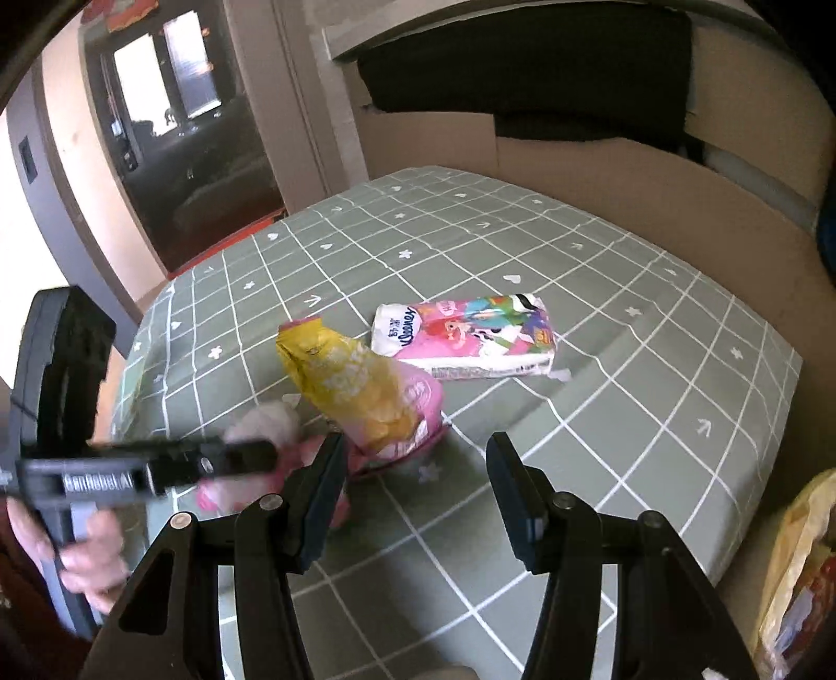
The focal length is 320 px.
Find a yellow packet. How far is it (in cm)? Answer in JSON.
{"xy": [352, 383], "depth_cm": 15.8}
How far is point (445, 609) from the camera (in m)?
0.109
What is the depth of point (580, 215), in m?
0.322
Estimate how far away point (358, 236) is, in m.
0.343
